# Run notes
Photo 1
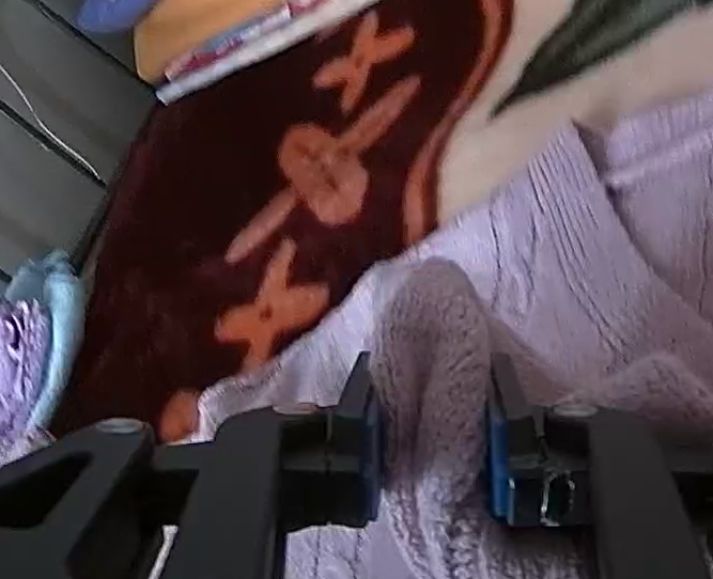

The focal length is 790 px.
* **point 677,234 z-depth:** 11 in.
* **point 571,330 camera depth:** 12 in.
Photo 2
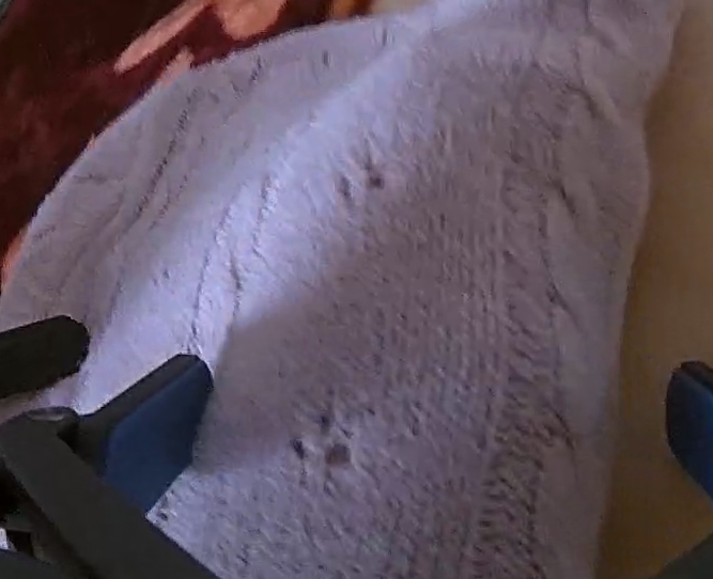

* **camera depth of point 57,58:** 20 in.
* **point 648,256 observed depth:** 7 in.
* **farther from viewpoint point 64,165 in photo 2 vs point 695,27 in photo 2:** Point 64,165 in photo 2.
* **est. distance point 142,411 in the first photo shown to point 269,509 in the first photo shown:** 19 in.
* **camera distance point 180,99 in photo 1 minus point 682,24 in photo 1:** 17 in.
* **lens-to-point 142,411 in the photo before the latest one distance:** 21 in.
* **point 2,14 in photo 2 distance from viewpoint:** 23 in.
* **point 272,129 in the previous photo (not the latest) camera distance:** 26 in.
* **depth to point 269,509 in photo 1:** 3 in.
